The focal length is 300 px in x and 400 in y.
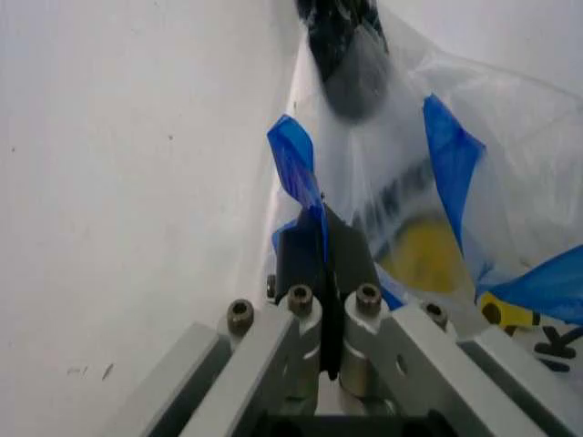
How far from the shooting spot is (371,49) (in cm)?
21.2

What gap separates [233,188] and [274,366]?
166mm

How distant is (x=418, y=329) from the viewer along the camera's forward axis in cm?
7.3

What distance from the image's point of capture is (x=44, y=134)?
176 millimetres

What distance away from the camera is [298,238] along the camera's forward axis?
117mm

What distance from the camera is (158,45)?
0.609 ft

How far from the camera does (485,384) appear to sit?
6.0 centimetres

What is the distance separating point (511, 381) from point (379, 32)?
0.637ft

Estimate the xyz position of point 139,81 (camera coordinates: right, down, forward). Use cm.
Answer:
(-9.5, -6.6, 18.7)

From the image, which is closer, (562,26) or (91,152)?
(91,152)

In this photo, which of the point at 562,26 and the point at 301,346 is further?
the point at 562,26

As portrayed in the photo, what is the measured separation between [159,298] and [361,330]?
0.187m

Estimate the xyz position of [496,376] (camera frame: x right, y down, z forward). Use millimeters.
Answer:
(48, 27, 69)

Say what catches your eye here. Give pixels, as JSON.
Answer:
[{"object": "blue-edged handle", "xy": [293, 164]}]

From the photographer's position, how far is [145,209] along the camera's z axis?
0.208 metres

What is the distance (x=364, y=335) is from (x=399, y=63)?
7.72 inches

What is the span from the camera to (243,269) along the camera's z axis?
24.0cm

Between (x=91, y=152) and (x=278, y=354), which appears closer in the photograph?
(x=278, y=354)
